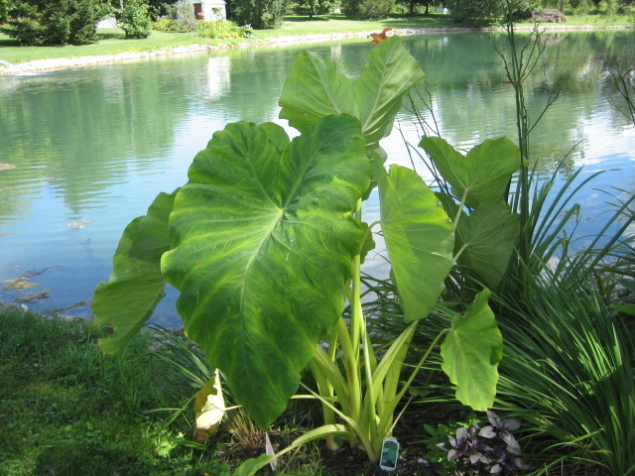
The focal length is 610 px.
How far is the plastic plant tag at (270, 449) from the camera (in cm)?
150.0
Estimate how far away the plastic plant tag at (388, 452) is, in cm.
151.6
